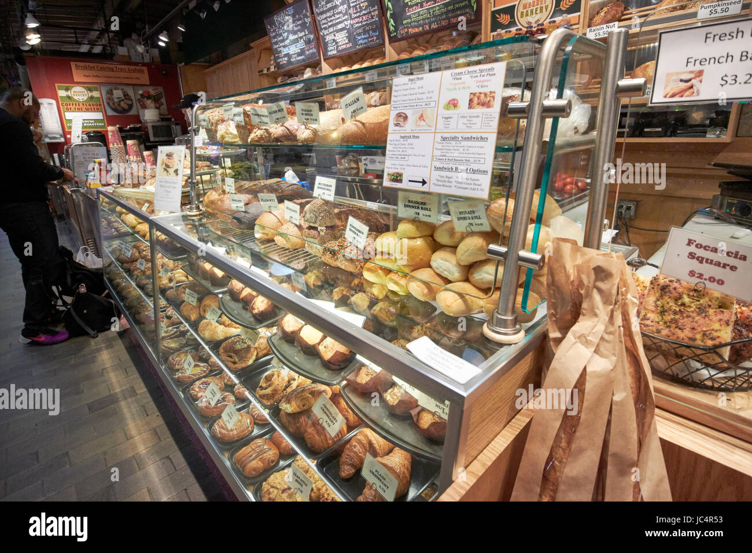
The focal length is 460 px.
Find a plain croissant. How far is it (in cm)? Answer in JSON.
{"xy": [361, 450], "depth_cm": 122.9}
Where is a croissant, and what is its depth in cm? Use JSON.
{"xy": [396, 470], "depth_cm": 109.6}
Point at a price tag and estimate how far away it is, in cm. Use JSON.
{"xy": [442, 360], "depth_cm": 89.0}
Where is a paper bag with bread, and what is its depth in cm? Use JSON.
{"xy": [593, 390], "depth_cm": 81.2}
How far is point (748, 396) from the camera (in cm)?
91.3
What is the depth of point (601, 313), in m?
0.826
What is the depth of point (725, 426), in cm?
89.2
